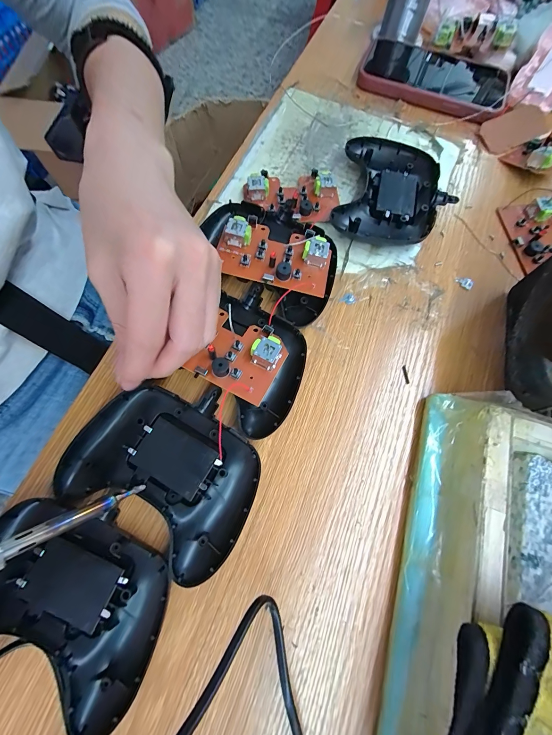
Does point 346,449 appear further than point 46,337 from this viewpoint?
No

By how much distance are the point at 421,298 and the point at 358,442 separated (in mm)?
142

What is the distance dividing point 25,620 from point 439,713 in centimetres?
23.4

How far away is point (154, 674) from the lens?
17.4cm

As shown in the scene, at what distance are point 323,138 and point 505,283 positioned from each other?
238 millimetres

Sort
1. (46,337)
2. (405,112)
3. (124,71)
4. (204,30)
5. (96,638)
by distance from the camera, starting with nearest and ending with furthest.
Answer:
(96,638), (124,71), (46,337), (405,112), (204,30)

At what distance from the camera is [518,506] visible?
0.191m

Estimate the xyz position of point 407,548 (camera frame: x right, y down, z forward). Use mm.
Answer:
(85, 118, 192)

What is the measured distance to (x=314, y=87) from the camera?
34.8 centimetres

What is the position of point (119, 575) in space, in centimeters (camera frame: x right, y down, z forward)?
(-9.3, 12.5, 17.7)

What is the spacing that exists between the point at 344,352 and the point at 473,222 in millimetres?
201

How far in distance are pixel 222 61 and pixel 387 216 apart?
192.1 cm

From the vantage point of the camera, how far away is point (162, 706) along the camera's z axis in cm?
17.0

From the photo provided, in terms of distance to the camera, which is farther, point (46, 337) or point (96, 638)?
point (46, 337)

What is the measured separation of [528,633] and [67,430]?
0.941 ft

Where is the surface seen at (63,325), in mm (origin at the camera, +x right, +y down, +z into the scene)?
(-192, -38, 269)

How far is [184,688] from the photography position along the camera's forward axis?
17.3 centimetres

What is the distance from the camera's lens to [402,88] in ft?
1.099

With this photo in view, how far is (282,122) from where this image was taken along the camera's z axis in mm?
324

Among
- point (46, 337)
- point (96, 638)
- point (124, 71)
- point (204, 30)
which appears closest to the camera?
point (96, 638)

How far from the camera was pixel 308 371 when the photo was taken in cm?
23.8

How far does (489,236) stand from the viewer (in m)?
0.288
